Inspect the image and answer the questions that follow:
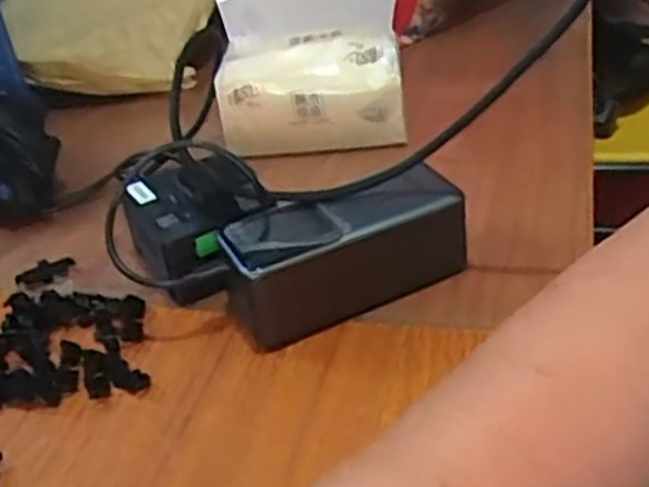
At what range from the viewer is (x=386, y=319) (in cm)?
44.7

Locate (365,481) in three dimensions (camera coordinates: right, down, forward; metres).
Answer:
(0.012, 0.068, 0.246)

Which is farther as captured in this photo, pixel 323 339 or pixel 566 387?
pixel 323 339

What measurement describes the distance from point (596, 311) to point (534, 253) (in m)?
0.200

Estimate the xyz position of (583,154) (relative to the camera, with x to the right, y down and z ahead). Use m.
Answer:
(0.175, -0.060, 0.551)

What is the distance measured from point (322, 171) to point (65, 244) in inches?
7.34

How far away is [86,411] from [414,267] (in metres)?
0.182

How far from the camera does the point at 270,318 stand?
0.426m

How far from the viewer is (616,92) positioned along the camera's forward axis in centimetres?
105.2

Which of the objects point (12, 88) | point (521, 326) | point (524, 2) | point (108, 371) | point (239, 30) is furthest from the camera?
point (524, 2)

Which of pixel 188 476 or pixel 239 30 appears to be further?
pixel 239 30

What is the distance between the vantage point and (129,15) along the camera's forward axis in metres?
0.725

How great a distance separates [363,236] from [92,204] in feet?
0.750

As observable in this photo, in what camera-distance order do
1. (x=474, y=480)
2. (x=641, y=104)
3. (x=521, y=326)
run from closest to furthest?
1. (x=474, y=480)
2. (x=521, y=326)
3. (x=641, y=104)

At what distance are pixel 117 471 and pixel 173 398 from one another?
0.046 metres

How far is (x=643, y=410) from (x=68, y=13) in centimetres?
63.1

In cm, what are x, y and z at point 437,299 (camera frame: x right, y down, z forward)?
(6.1, 3.0, 45.0)

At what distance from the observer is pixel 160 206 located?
48.5 centimetres

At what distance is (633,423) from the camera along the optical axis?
27.5 cm

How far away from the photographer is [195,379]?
427mm

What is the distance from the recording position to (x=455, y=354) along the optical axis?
415 millimetres

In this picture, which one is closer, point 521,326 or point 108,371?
point 521,326

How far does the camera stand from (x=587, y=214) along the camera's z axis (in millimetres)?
500
